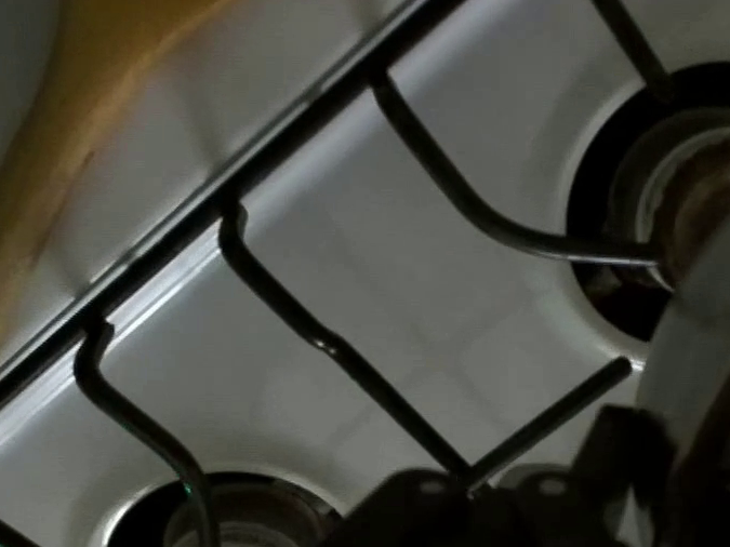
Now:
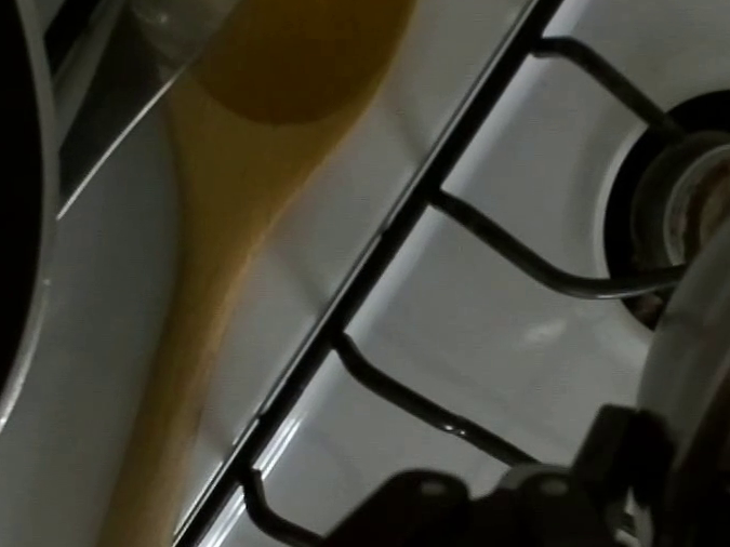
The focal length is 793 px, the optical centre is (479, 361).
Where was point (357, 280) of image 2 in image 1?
[264, 146]
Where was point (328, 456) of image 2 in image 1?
[200, 334]
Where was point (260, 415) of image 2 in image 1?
[130, 259]
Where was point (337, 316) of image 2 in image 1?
[239, 180]
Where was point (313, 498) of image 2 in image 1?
[174, 374]
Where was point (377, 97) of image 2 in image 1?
out of view
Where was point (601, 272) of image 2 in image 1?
[558, 229]
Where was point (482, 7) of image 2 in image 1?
out of view
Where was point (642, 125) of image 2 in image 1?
[639, 82]
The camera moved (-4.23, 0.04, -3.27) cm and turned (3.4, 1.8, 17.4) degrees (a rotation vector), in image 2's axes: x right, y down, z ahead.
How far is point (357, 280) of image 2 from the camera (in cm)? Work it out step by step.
In image 1: (264, 146)
Lens distortion: small
With the camera's turn undone = (264, 146) rotated by (-3.4, -1.8, -17.4) degrees = (193, 270)
Shift in x = 193 - 357 = -164 px
Pixels from centre = 193 - 479 = -286 px
Depth = (focal length · move right - pixels from centre · move ahead) / shift = (793 · (-4.23) - (-286) · (-3.27)) / (-164) = (-3354.39 - 935.22) / (-164) = -4289.61 / (-164) = 26.2 cm
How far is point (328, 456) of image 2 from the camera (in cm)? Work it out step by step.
In image 1: (200, 334)
Lens distortion: small
With the camera's turn undone = (200, 334) rotated by (-3.4, -1.8, -17.4) degrees = (183, 470)
Shift in x = 183 - 328 = -145 px
Pixels from centre = 183 - 479 = -296 px
Depth = (focal length · move right - pixels from centre · move ahead) / shift = (793 · (-4.23) - (-296) · (-3.27)) / (-145) = (-3354.39 - 967.92) / (-145) = -4322.31 / (-145) = 29.8 cm
